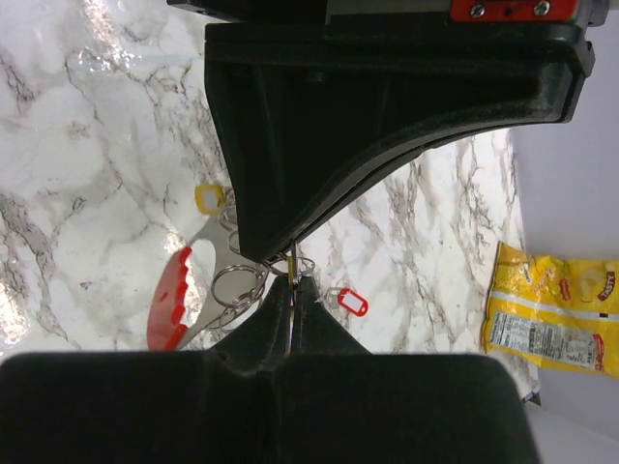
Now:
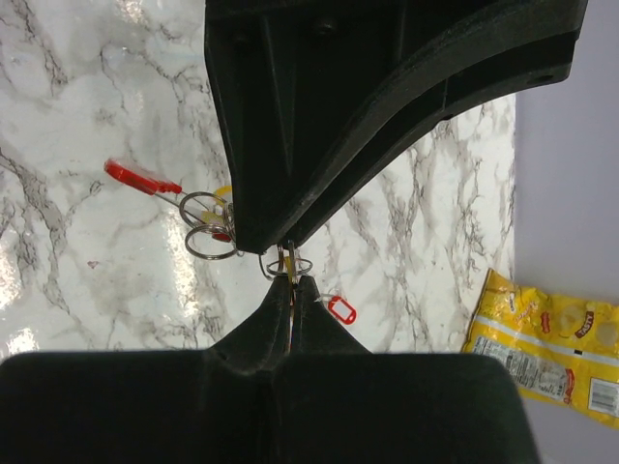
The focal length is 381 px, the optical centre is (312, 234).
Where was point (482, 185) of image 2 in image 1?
[480, 156]
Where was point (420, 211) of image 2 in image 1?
[420, 190]
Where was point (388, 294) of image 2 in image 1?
[398, 280]
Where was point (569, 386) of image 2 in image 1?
[598, 352]
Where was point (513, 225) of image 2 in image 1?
[517, 194]
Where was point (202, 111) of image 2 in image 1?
[180, 112]
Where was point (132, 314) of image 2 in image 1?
[134, 332]
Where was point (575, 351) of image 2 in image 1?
[601, 314]
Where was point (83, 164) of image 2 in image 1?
[62, 182]
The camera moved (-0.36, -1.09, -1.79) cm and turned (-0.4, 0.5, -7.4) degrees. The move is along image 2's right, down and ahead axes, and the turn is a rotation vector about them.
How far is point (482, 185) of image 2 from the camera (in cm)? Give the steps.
Same point in image 1: (480, 156)
Lens distortion: small
Corrected for the turn = (480, 156) rotated by (0.4, -0.5, 7.4) degrees = (485, 176)
Parallax in y = 176 - 185 = -9 px, too small to triangulate
Depth ~ 56.8 cm
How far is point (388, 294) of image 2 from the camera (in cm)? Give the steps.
Same point in image 1: (398, 280)
Lens distortion: small
Corrected for the turn = (398, 280) rotated by (0.4, -0.5, 7.4) degrees = (388, 288)
Parallax in y = 288 - 294 = -6 px, too small to triangulate
Depth ~ 51.0 cm
